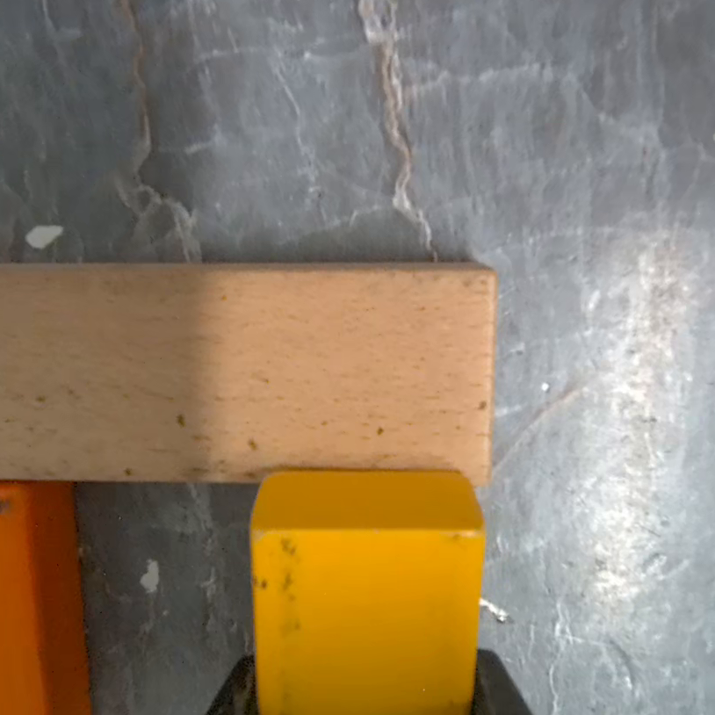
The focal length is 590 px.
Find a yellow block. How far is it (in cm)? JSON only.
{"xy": [365, 542], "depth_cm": 7.4}
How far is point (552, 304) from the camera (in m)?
0.10
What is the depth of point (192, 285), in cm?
8.3
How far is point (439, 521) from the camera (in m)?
0.07
